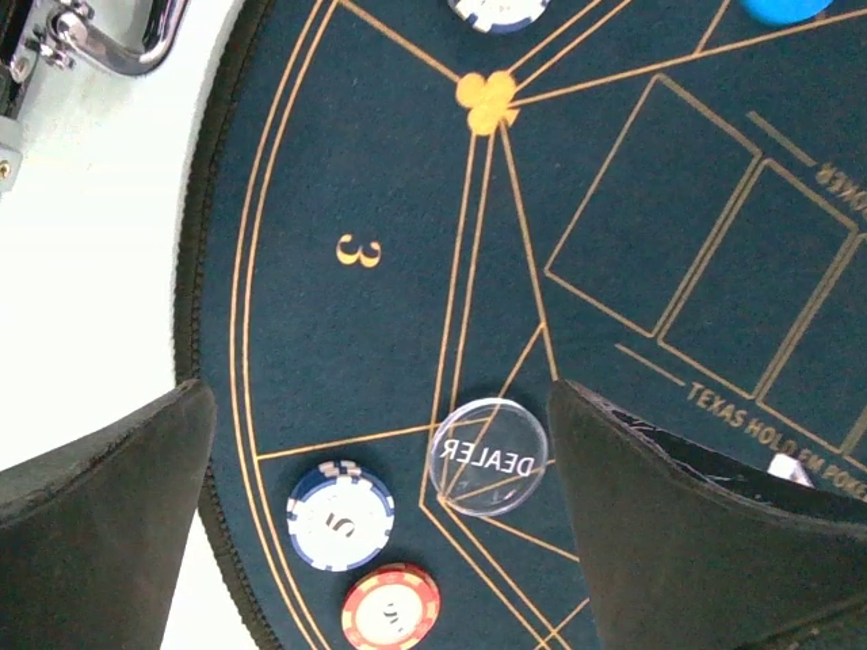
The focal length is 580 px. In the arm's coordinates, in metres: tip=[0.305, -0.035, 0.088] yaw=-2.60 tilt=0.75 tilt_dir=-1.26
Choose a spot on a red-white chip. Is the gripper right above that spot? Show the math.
Red-white chip: at (390, 612)
Spot straight below the gripper: (337, 343)
Gap right in the picture ≈ 0.020 m
Gap up in the picture ≈ -0.115 m
Picture right, in the arm's axes = (cos(yaw), sin(yaw)) = (cos(-2.60), sin(-2.60)) = (-0.857, -0.516)
Picture up, in the arm's axes = (-sin(yaw), cos(yaw)) = (0.516, -0.857)
Move = gap right × picture right + gap up × picture up = 0.020 × (-0.857, -0.516) + (-0.115) × (0.516, -0.857) = (-0.076, 0.088) m
Goal = tip + move = (0.305, -0.035) + (-0.076, 0.088) = (0.229, 0.053) m
Distance to move = √((-0.076)² + 0.088²) = 0.116 m
Lined up (within 0.02 m)? 0.116 ≥ 0.02, so no
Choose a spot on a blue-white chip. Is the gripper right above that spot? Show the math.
Blue-white chip: at (343, 513)
Spot straight below the gripper: (337, 343)
Gap right in the picture ≈ 0.000 m
Gap up in the picture ≈ -0.066 m
Picture right, in the arm's axes = (cos(yaw), sin(yaw)) = (cos(-2.60), sin(-2.60)) = (-0.857, -0.516)
Picture up, in the arm's axes = (-sin(yaw), cos(yaw)) = (0.516, -0.857)
Move = gap right × picture right + gap up × picture up = 0.000 × (-0.857, -0.516) + (-0.066) × (0.516, -0.857) = (-0.034, 0.057) m
Goal = tip + move = (0.305, -0.035) + (-0.034, 0.057) = (0.271, 0.022) m
Distance to move = √((-0.034)² + 0.057²) = 0.066 m
Lined up (within 0.02 m)? 0.066 ≥ 0.02, so no
